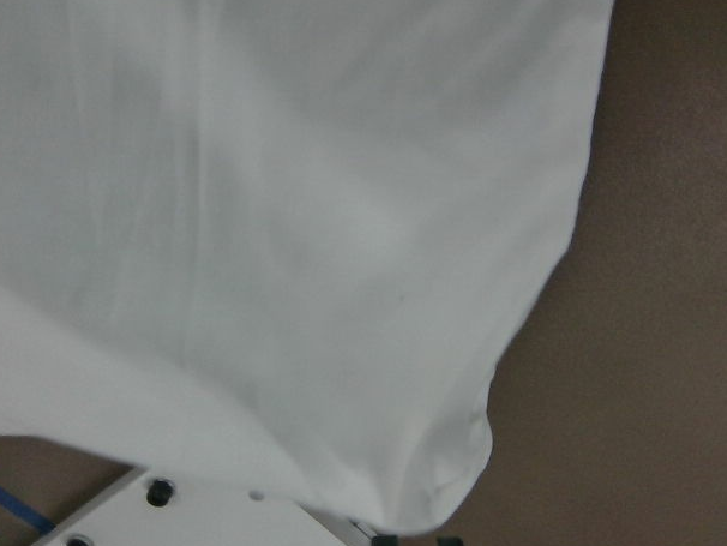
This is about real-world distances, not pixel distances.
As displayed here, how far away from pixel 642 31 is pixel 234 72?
0.13 metres

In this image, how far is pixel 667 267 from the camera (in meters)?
0.21

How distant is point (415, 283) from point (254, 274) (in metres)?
0.06

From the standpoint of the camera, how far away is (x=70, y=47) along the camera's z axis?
0.609 ft

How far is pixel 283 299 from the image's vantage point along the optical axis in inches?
8.76

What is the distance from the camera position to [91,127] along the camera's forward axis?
197 mm

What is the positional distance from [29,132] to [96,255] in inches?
1.95

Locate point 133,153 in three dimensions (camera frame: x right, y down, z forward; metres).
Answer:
(-0.083, -0.043, 0.201)

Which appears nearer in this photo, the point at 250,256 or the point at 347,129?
the point at 347,129

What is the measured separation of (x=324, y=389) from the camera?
233 mm

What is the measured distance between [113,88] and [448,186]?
0.12m

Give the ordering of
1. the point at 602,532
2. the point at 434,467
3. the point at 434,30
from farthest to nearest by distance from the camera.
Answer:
the point at 602,532 > the point at 434,467 > the point at 434,30

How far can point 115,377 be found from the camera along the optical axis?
0.23 metres

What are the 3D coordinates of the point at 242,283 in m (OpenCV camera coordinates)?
(-0.048, 0.004, 0.220)

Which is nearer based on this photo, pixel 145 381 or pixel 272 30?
pixel 272 30

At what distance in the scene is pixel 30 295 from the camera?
0.22 meters

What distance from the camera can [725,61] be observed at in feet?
0.59

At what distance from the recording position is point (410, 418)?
231mm

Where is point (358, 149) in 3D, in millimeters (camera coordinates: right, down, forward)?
(-2, -44, 198)

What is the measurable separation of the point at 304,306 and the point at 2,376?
0.417 feet

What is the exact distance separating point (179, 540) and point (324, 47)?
23.0 cm

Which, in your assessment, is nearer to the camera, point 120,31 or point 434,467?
point 120,31

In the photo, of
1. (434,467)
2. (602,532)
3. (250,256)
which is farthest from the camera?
(602,532)
